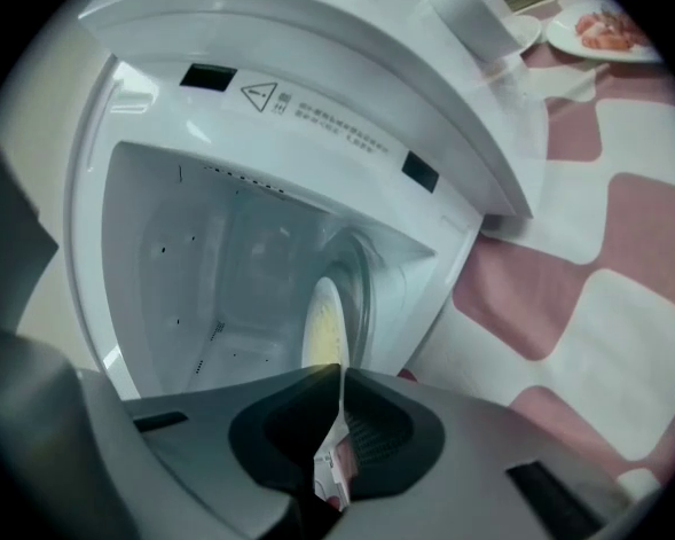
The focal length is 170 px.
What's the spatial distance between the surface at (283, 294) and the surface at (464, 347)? 32.7 centimeters.
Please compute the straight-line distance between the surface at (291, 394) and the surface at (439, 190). 12.3 centimeters.
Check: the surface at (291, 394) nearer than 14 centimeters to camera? Yes.
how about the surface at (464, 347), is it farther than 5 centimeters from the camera Yes.
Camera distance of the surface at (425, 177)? 7.5 centimeters.
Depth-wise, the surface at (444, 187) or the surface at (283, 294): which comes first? The surface at (444, 187).
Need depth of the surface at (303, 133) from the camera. 5.6 centimeters.
